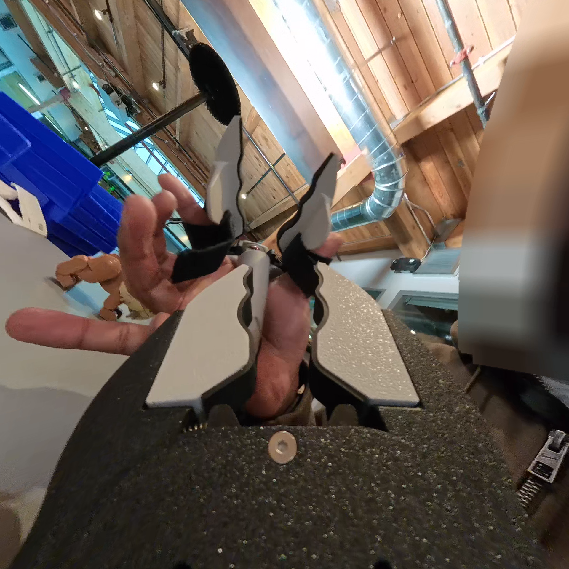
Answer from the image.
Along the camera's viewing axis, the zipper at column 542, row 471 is 172 mm out.
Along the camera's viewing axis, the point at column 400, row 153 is 1854 mm out.
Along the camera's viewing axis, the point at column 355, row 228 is 3852 mm out.
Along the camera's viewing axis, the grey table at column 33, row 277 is 272 mm out.
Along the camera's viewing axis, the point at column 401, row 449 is 49 mm out.
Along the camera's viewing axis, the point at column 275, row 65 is 2095 mm out.
